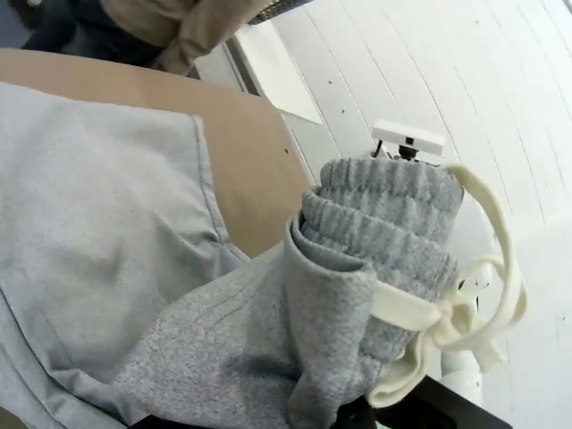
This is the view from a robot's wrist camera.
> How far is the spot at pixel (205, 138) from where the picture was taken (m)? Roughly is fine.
Looks like 0.42 m.
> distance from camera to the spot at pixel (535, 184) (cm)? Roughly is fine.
About 146 cm from the camera.
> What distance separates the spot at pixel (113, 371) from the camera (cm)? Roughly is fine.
Estimated at 19 cm.
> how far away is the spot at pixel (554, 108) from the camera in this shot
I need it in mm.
Depth: 1330 mm.
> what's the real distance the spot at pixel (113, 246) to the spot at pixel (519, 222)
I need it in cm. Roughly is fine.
About 198 cm.
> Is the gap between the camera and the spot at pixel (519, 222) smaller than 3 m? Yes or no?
yes
